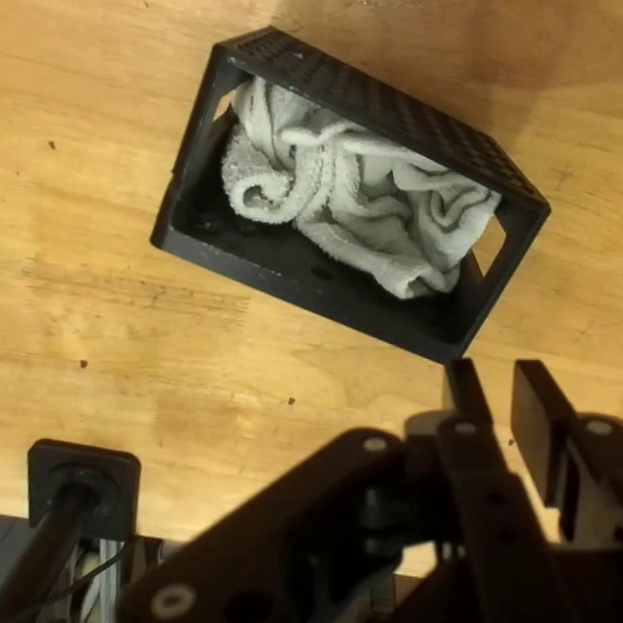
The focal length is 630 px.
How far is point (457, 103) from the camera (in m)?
0.348
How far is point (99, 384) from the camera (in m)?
0.428
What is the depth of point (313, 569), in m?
0.099
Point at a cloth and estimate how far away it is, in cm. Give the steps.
Location: (392, 213)
Edges: (230, 138), (465, 254)
Size in pixels = sqrt((465 - 230)**2 + (254 - 138)**2) = 262 px
Real size ~ 11.5 cm
Depth = focal length * real size / size in pixels = 630 * 11.5 / 262 = 27.7 cm
